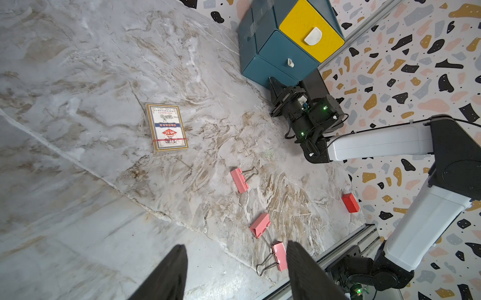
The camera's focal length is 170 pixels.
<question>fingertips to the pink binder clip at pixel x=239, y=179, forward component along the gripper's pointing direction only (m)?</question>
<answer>0.241 meters.</answer>
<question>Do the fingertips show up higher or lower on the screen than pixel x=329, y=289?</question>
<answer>Higher.</answer>
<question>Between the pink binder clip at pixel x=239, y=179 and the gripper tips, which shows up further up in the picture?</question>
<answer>The pink binder clip at pixel x=239, y=179.</answer>
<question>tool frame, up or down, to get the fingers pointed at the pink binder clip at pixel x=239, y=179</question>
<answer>Down.</answer>
